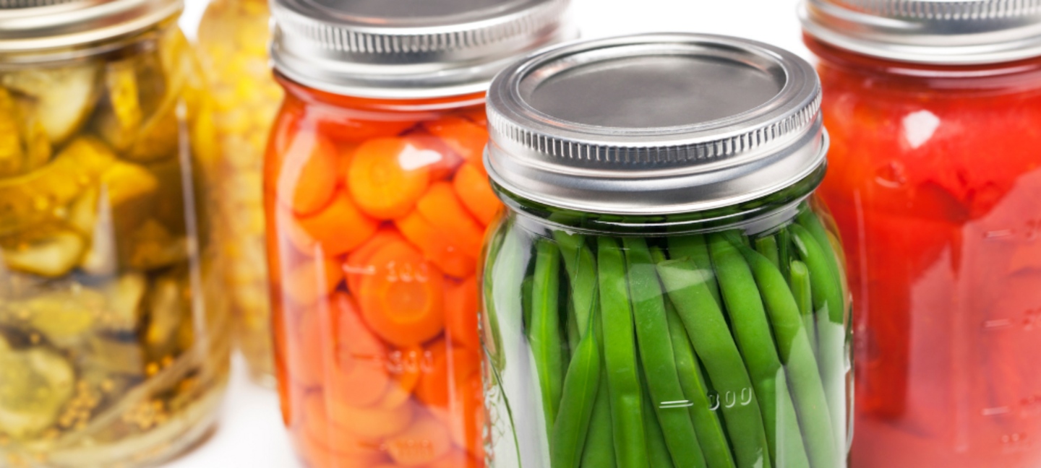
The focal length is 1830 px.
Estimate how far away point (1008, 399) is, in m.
0.45
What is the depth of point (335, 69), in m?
0.44
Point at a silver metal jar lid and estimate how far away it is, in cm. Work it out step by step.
Location: (654, 125)
Edge pixels: (491, 131), (820, 115)
Apparent size = √((820 − 491)² + (131 − 115)²) = 329 px
True size ≈ 6.9 cm
Depth = focal length × true size ÷ apparent size = 1830 × 6.9 ÷ 329 = 38.4 cm
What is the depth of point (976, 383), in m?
0.45
